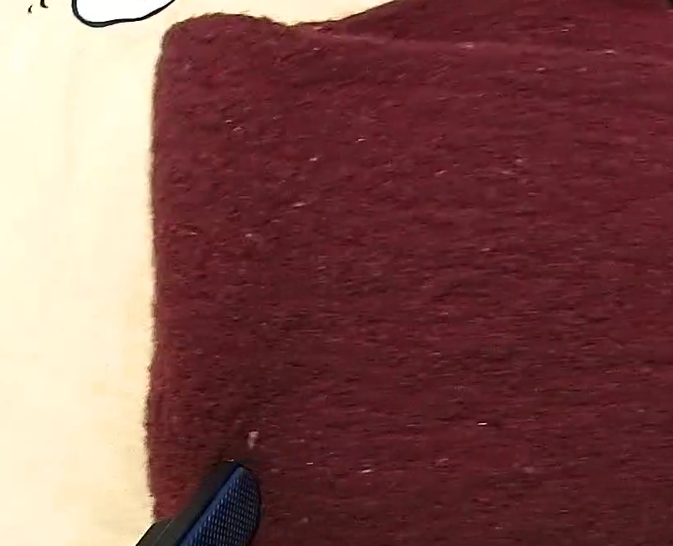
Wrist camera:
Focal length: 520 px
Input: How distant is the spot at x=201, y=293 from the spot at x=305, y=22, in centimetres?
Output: approximately 13.1 centimetres
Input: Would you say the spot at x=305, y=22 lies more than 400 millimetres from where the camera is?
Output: nope
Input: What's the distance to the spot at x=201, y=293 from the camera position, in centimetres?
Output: approximately 12.7 centimetres
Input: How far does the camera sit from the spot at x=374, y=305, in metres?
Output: approximately 0.115 metres
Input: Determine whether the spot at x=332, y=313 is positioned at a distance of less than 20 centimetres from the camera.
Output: yep
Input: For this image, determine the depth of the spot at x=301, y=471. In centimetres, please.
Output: approximately 10.7 centimetres
